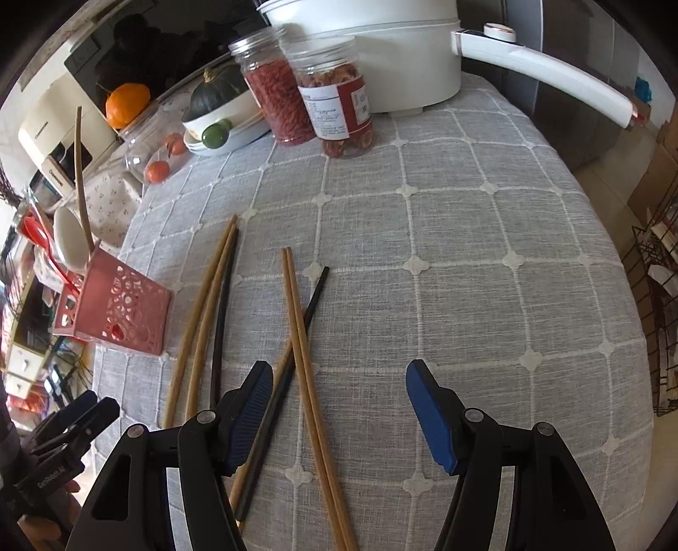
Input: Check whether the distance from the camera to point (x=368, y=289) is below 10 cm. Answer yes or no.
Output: No.
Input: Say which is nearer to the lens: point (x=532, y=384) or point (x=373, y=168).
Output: Point (x=532, y=384).
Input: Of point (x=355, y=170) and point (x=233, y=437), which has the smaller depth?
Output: Point (x=233, y=437).
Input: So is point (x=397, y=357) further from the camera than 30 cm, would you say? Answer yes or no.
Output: No.
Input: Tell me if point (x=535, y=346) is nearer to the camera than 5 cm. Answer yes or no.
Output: No.
